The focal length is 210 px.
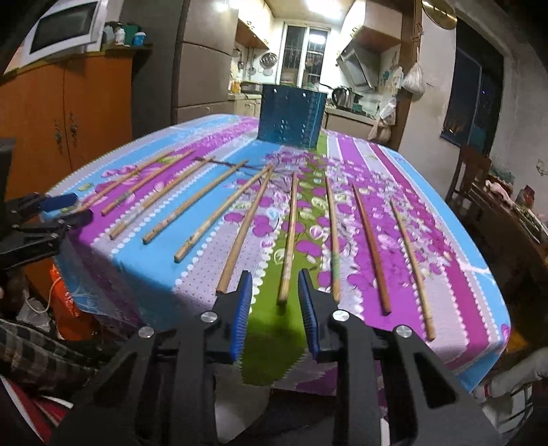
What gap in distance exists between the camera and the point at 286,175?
1.051 feet

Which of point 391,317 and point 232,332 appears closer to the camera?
point 232,332

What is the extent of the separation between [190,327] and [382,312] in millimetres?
142

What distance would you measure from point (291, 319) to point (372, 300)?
7.0 cm

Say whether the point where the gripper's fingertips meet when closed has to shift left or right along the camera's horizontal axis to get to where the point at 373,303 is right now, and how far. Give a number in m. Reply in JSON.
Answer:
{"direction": "right", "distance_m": 0.078}

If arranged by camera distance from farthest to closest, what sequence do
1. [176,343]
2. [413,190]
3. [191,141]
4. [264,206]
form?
[191,141] > [413,190] > [264,206] > [176,343]

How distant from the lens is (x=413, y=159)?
1.37m

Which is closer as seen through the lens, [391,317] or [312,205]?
[391,317]

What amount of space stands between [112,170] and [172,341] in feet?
1.22

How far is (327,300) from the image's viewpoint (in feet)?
0.30

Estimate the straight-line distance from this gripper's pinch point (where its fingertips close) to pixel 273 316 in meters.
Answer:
0.03

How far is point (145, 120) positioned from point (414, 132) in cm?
181.5

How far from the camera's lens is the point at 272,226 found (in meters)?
0.21

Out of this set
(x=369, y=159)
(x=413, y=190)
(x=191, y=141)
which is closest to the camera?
(x=413, y=190)

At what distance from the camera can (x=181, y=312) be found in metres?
0.14

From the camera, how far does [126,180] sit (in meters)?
0.26

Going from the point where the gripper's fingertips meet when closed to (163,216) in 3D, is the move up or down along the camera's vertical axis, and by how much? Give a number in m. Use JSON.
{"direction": "up", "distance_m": 0.047}

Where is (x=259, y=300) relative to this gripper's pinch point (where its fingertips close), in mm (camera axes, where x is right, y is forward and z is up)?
(-12, 13, -16)

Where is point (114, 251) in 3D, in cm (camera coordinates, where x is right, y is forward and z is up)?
(-14.9, 15.3, -2.3)

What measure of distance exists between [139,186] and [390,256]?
32.5cm

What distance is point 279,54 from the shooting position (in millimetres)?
2686

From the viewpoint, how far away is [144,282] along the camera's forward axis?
0.14 metres

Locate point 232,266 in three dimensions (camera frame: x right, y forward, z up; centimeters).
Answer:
(-3.4, 16.0, -3.1)

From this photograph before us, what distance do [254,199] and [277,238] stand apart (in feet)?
0.21

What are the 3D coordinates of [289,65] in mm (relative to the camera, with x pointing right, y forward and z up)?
(238, 2843, 2781)

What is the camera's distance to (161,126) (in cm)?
88.2
